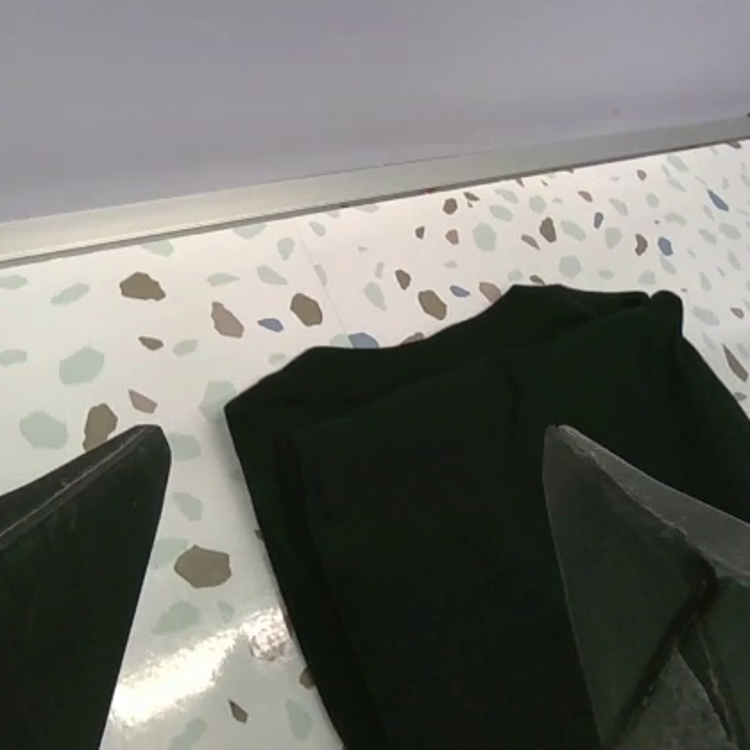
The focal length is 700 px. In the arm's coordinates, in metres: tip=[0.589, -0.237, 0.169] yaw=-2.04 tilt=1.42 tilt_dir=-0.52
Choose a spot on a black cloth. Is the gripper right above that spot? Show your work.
Black cloth: at (523, 482)
Where the gripper would land: (234, 591)
Offset right in the image ≈ 0.127 m
Offset up in the image ≈ 0.057 m
Image right, in the arm's axes = (cos(yaw), sin(yaw)) = (cos(-2.04), sin(-2.04)) = (-0.452, -0.892)
Image up, in the arm's axes = (-sin(yaw), cos(yaw)) = (0.892, -0.452)
Move = offset right × image right + offset up × image up = 0.127 × (-0.452, -0.892) + 0.057 × (0.892, -0.452) = (-0.007, -0.139) m
Goal = tip + move = (0.589, -0.237) + (-0.007, -0.139) = (0.582, -0.376) m
Length of the move = √((-0.007)² + (-0.139)²) = 0.139 m
Lined up (within 0.02 m)? 0.139 ≥ 0.02, so no
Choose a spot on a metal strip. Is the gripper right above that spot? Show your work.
Metal strip: at (272, 199)
Where the gripper would land: (234, 591)
Offset right in the image ≈ -0.002 m
Offset up in the image ≈ 0.199 m
Image right, in the arm's axes = (cos(yaw), sin(yaw)) = (cos(-2.04), sin(-2.04)) = (-0.452, -0.892)
Image up, in the arm's axes = (-sin(yaw), cos(yaw)) = (0.892, -0.452)
Move = offset right × image right + offset up × image up = -0.002 × (-0.452, -0.892) + 0.199 × (0.892, -0.452) = (0.178, -0.088) m
Goal = tip + move = (0.589, -0.237) + (0.178, -0.088) = (0.767, -0.325) m
Length of the move = √(0.178² + (-0.088)²) = 0.199 m
Lined up (within 0.02 m)? 0.199 ≥ 0.02, so no
